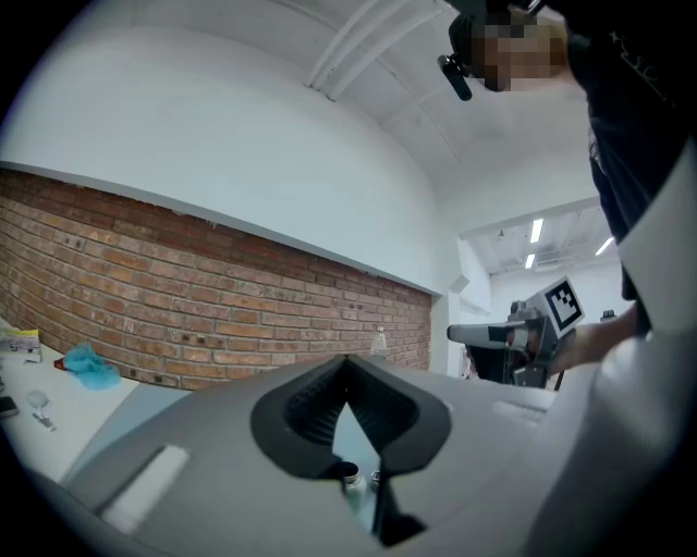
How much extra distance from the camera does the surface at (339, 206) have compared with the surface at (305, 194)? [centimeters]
11.7 cm

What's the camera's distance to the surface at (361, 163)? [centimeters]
97.2 cm

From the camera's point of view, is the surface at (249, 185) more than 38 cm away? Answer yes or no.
yes

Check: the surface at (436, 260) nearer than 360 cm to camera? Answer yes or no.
yes

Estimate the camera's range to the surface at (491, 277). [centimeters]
481.8 cm

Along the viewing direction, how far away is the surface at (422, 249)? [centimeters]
132.0 cm

